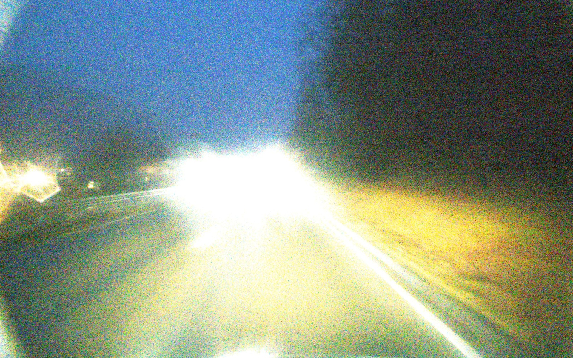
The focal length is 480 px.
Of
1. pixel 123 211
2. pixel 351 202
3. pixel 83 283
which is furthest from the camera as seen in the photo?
pixel 351 202

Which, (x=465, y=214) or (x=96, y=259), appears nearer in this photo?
(x=96, y=259)

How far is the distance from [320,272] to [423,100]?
15522mm

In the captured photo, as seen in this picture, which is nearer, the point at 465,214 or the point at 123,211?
the point at 465,214

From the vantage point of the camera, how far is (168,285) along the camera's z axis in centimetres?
678

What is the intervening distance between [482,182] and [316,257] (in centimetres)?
756

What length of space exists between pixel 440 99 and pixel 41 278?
54.9 ft

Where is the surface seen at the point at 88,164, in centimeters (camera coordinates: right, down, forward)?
(-2431, -131, 5768)

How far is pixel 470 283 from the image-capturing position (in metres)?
6.54

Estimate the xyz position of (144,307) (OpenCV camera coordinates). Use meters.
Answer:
(-1.73, 1.48, 5.70)

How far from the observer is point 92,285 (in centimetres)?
667

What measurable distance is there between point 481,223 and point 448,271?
3249 mm

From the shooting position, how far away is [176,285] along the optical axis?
6.81m

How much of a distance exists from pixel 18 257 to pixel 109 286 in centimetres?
353

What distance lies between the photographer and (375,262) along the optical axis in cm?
883

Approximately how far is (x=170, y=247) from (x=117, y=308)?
4570 millimetres

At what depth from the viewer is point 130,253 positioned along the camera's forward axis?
9.34 meters

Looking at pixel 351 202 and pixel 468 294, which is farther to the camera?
pixel 351 202

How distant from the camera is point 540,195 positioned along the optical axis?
1021 cm

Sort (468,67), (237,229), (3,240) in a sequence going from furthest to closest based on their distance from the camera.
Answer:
(468,67)
(237,229)
(3,240)

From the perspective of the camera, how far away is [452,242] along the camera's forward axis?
10.0m

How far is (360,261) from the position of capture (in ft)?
28.6

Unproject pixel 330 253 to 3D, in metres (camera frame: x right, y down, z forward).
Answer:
(0.80, 1.50, 9.79)
